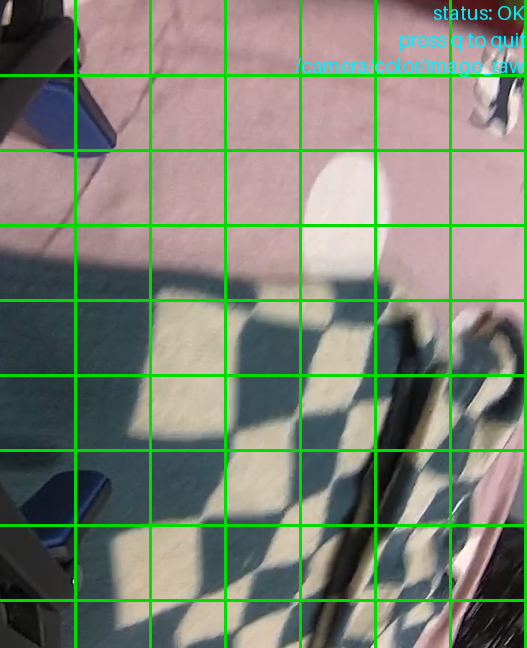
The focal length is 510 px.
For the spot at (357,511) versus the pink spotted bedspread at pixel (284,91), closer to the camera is the pink spotted bedspread at pixel (284,91).
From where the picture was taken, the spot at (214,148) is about 17 cm away.
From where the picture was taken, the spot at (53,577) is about 8 cm away.
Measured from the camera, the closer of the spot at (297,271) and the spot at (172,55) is the spot at (172,55).
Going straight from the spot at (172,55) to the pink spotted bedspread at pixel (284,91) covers 5 cm.
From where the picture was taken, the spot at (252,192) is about 19 cm away.
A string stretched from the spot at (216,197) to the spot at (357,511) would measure 23 cm.
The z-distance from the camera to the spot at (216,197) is 18 cm.
